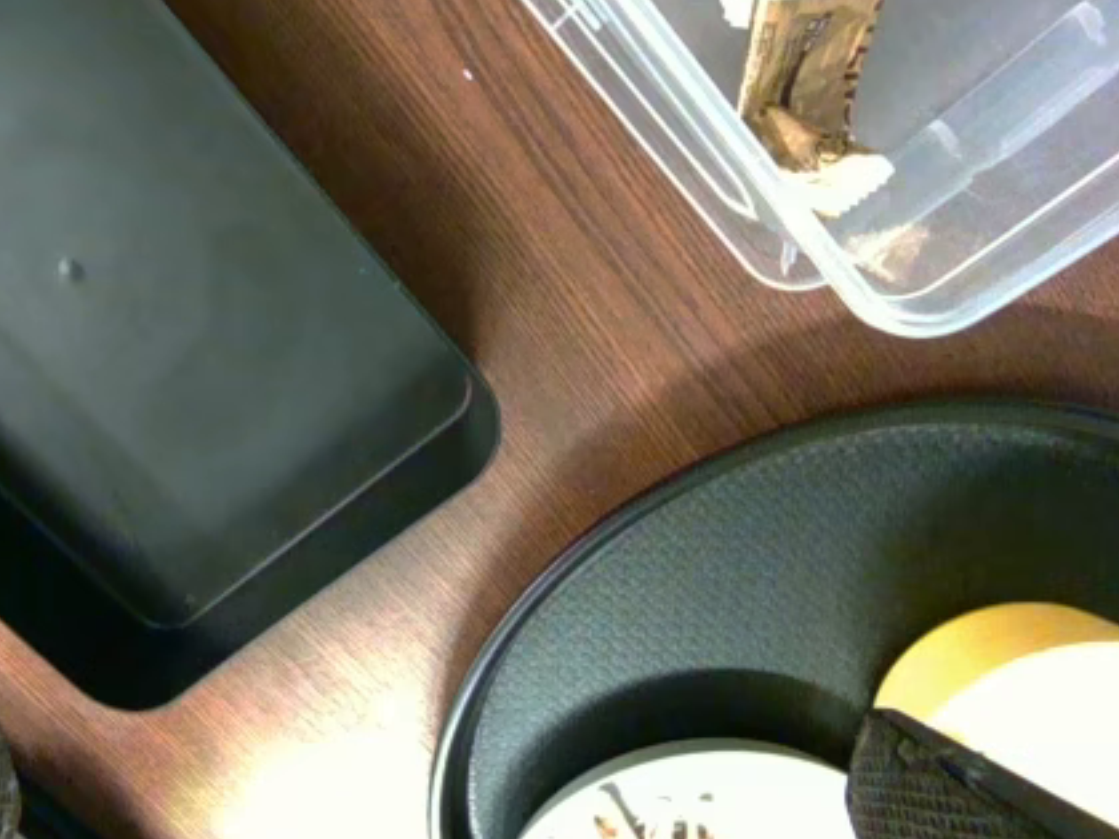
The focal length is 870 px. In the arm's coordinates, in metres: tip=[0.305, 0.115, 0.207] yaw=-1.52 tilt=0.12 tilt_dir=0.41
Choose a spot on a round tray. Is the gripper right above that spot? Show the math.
Round tray: at (718, 624)
Spot straight below the gripper: (463, 350)
Gap right in the picture ≈ 0.100 m
Gap up in the picture ≈ -0.109 m
Picture right, in the arm's axes = (cos(yaw), sin(yaw)) = (cos(-1.52), sin(-1.52)) = (0.051, -0.999)
Picture up, in the arm's axes = (-sin(yaw), cos(yaw)) = (0.999, 0.051)
Move = gap right * picture right + gap up * picture up = 0.100 * (0.051, -0.999) + (-0.109) * (0.999, 0.051) = (-0.104, -0.105) m
Goal = tip + move = (0.305, 0.115) + (-0.104, -0.105) = (0.201, 0.010) m
Length of the move = sqrt((-0.104)^2 + (-0.105)^2) = 0.148 m
Lined up (within 0.02 m)? 0.148 >= 0.02, so no
